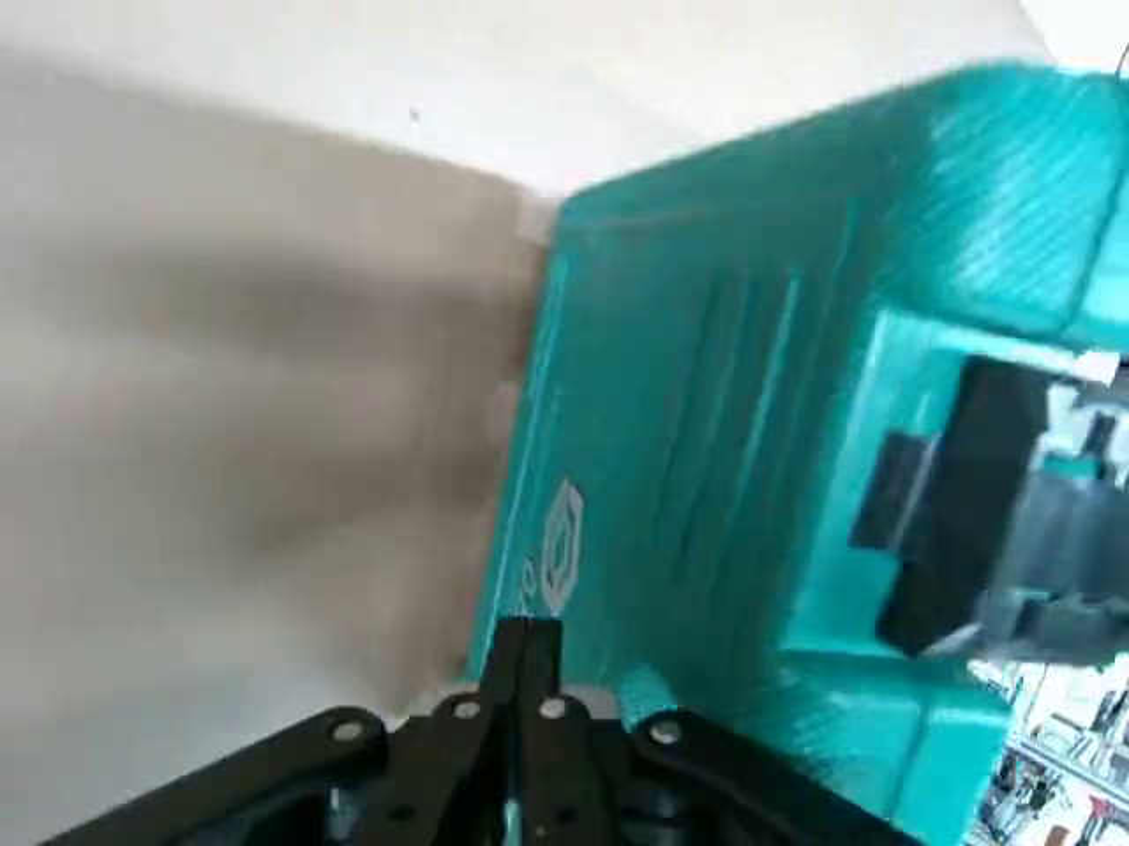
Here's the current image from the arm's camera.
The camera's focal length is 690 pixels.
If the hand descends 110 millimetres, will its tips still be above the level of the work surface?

Yes

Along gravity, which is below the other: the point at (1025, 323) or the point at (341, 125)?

point at (341, 125)

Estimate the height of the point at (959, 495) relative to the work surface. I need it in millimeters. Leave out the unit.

241

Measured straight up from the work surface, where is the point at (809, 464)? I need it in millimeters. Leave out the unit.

223

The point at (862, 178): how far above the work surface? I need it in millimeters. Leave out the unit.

216

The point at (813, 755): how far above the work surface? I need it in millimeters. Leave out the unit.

237

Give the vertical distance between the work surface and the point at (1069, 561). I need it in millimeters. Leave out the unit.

254

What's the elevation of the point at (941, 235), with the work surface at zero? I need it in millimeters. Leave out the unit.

233

